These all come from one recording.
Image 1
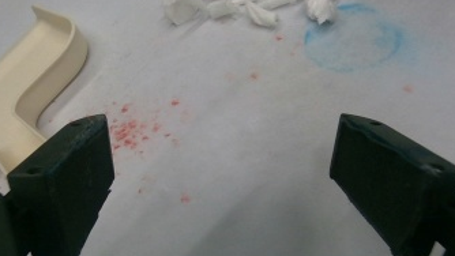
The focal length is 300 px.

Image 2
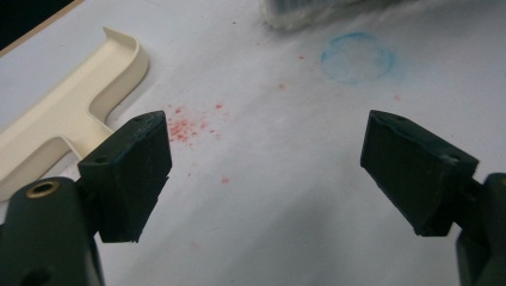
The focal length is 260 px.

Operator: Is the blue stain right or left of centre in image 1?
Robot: right
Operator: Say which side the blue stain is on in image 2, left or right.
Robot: right
